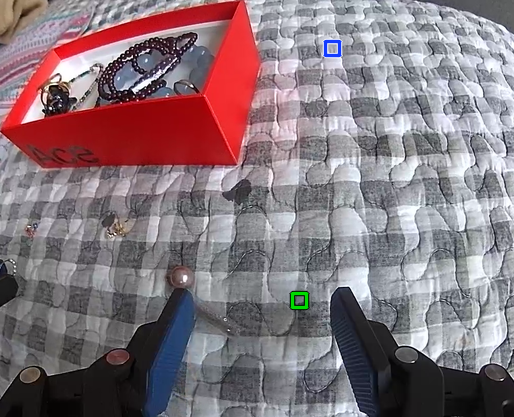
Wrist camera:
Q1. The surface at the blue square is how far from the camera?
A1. 0.211 m.

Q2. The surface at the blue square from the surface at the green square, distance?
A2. 0.182 m.

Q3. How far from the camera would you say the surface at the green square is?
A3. 0.139 m.

